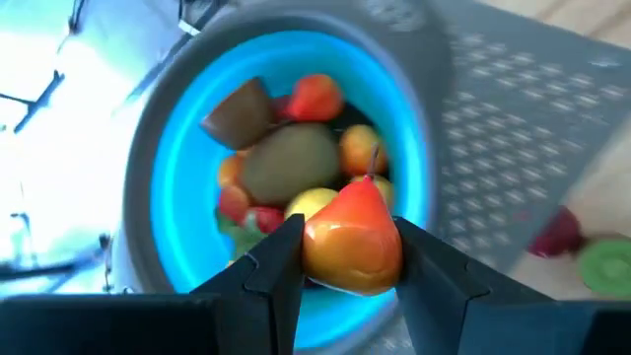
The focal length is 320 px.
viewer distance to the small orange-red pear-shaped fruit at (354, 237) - 7.8 centimeters
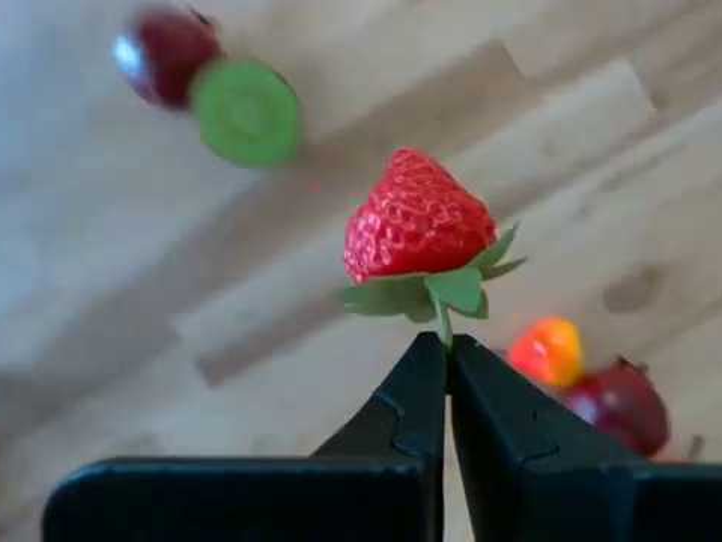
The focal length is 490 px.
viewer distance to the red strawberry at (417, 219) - 9.5 centimeters
